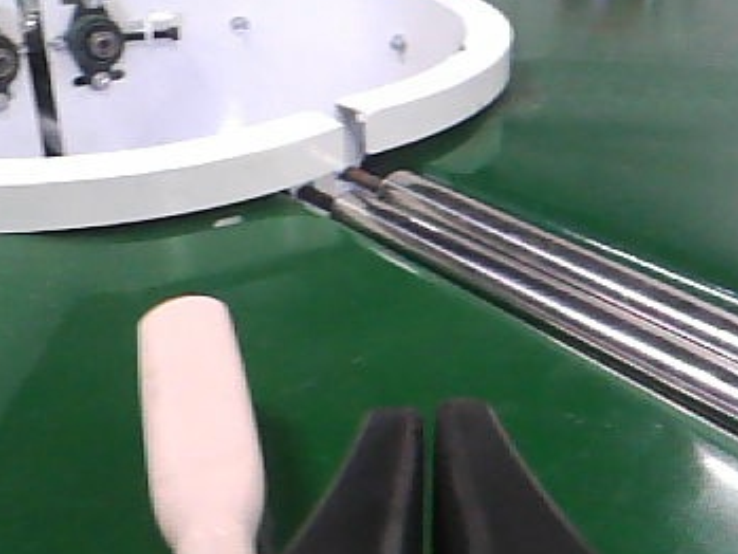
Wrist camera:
1. please estimate depth for pixel <284, 81>
Tell me briefly.
114.2 cm.
2. Which object lies further away from the lens, pixel <550, 182> or pixel <191, 53>? Tell me briefly.
Pixel <191, 53> is deeper.
3. Check which of pixel <449, 189> and pixel <301, 96> is farther from the camera. Tell me briefly.
The more distant is pixel <301, 96>.
4. Depth to pixel <204, 527>, please. Tell me briefly.
About 32.9 cm from the camera.
